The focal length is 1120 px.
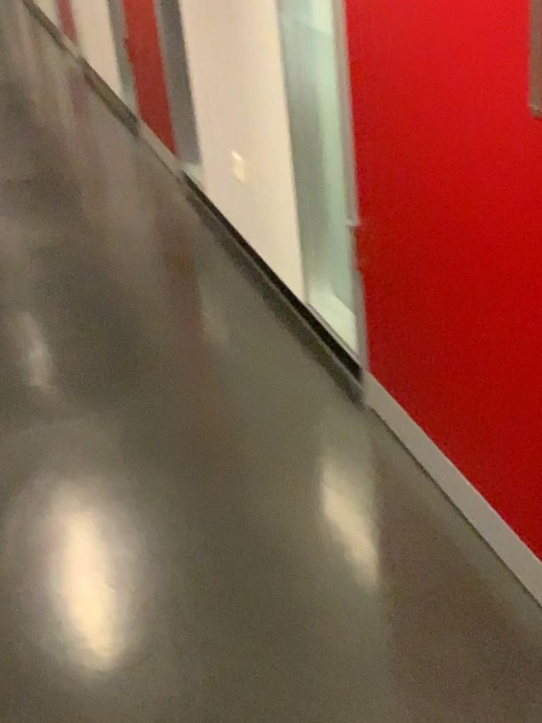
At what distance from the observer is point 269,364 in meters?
3.19

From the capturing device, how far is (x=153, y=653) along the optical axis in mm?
2104

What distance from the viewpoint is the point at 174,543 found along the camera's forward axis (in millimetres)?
2436

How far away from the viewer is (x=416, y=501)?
2.47 m

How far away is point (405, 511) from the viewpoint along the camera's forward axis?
2.44 meters

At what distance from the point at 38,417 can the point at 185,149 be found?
6.92ft

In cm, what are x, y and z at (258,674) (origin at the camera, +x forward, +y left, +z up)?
(202, 2, -57)

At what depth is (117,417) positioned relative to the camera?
301cm

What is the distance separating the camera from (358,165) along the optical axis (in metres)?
2.60

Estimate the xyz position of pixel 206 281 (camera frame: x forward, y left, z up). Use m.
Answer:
(3.86, 0.22, 0.28)

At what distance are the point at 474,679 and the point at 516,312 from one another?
645mm

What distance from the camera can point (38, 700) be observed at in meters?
2.01

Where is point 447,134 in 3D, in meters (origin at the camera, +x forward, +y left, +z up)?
(2.10, -0.33, 0.42)

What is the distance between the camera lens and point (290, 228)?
3446 mm
